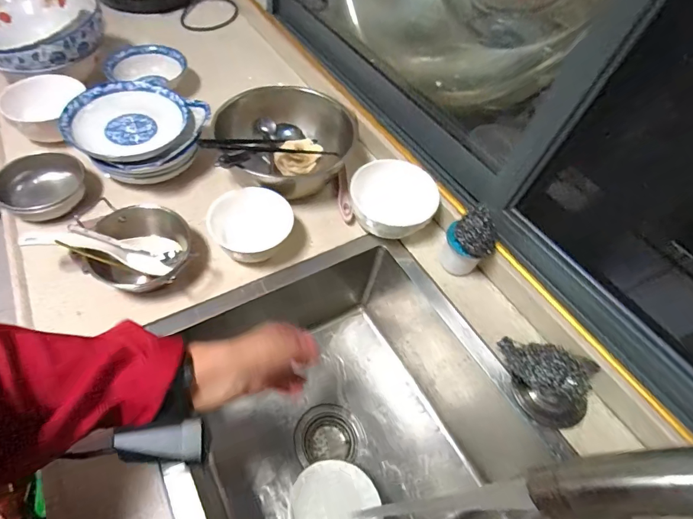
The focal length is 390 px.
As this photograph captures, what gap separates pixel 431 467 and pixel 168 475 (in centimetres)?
39.8

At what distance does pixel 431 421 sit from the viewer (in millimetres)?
643

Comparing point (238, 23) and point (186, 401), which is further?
point (238, 23)

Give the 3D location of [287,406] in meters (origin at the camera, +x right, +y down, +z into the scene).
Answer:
(-0.096, 0.237, 0.619)

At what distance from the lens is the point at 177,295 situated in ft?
1.66

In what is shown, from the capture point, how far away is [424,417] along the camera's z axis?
2.116 feet

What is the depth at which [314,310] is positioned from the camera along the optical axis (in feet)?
2.46

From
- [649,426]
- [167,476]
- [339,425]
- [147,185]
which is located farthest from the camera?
[339,425]

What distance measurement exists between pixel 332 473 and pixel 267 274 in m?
0.28

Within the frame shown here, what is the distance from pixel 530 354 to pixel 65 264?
0.62m

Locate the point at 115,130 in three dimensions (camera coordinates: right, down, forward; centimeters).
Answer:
(-36.8, -20.4, 58.0)

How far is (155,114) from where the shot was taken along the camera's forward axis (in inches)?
25.46

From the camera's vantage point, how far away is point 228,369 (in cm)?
34.0

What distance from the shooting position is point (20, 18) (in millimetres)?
702

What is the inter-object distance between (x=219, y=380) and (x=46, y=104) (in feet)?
2.17

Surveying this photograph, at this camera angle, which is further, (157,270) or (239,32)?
(239,32)

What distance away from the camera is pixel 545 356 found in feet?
1.59

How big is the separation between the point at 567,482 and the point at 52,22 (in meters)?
1.05

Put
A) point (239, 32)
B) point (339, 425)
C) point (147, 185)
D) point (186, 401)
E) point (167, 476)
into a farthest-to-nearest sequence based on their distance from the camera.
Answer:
point (239, 32)
point (339, 425)
point (147, 185)
point (167, 476)
point (186, 401)

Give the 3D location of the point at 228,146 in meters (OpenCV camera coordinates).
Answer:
(-0.180, -0.170, 0.569)

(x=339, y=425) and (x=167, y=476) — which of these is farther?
(x=339, y=425)

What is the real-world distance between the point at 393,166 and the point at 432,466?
18.16 inches

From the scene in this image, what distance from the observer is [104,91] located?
604 mm
